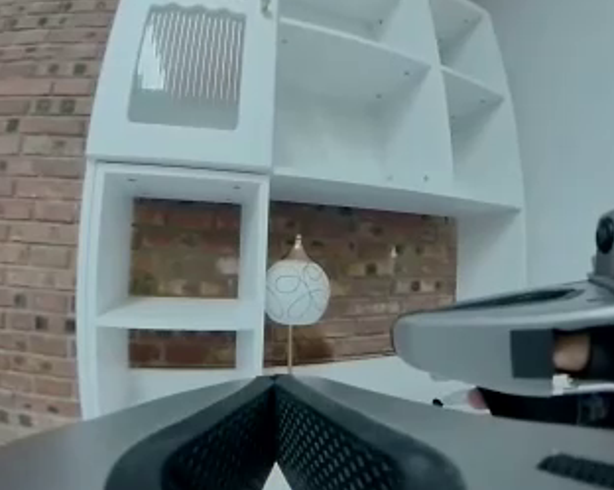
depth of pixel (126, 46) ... 15 in.
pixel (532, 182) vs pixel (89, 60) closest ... Pixel (89, 60).
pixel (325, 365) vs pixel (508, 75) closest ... Pixel (325, 365).
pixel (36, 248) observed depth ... 22 in.
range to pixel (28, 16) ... 20 in.
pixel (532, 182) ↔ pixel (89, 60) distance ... 61 in.
